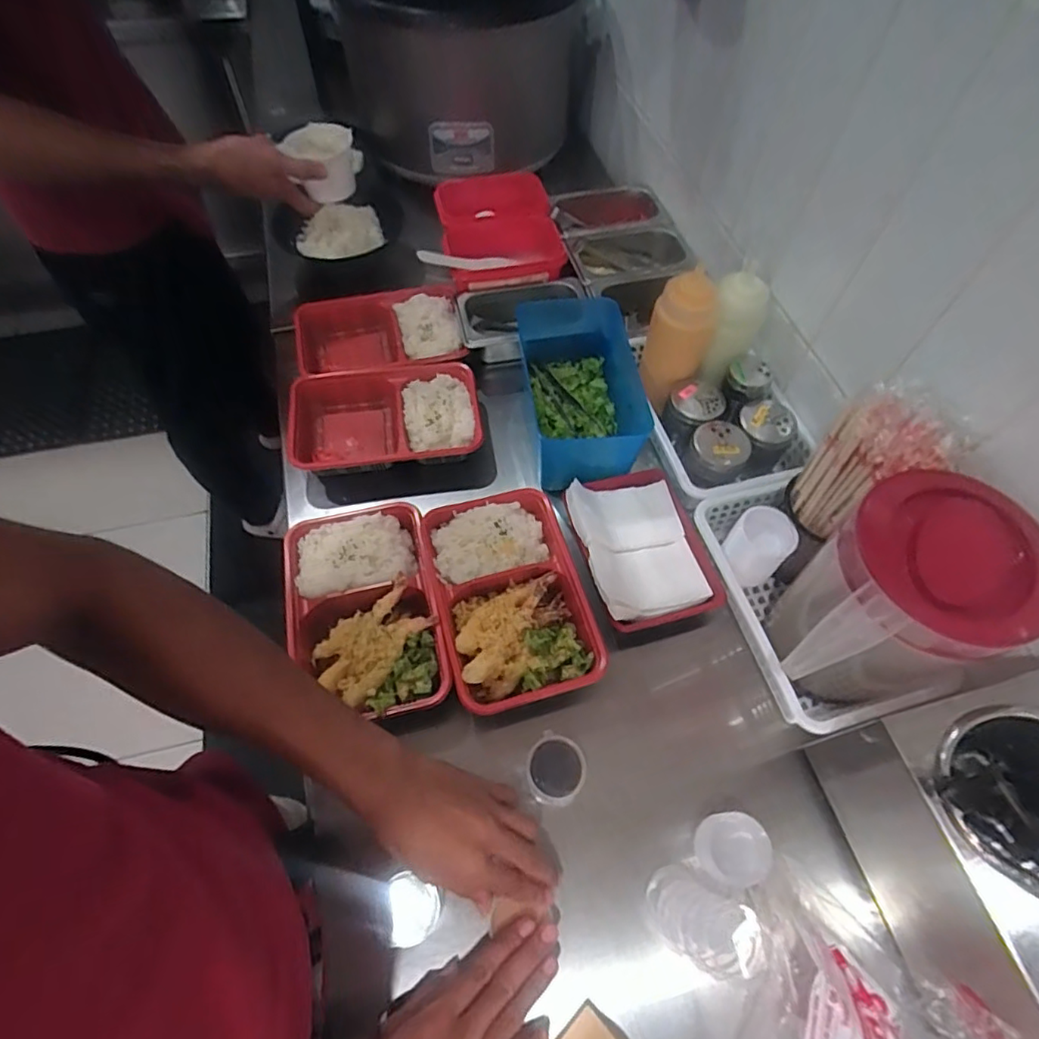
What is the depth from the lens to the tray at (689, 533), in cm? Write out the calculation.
Edge pixels: (630, 472), (672, 625)
Real span parallel to the image plane ≈ 16.9 cm
Span in pixels = sqrt((672 - 630)^2 + (625 - 472)^2) = 159 px
Focal length ≈ 580 px
Distance = focal length * real span / span in pixels = 580 * 16.9 / 159 = 61.6 cm
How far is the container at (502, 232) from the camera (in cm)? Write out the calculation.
Edge pixels: (442, 248), (560, 233)
Real span parallel to the image plane ≈ 16.6 cm
Span in pixels = sqrt((560 - 442)^2 + (248 - 233)^2) = 119 px
Distance = focal length * real span / span in pixels = 580 * 16.6 / 119 = 80.9 cm
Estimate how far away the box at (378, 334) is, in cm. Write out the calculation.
Edge pixels: (295, 343), (460, 321)
Real span parallel to the image plane ≈ 22.5 cm
Span in pixels = sqrt((460 - 295)^2 + (343 - 321)^2) = 166 px
Distance = focal length * real span / span in pixels = 580 * 22.5 / 166 = 78.6 cm
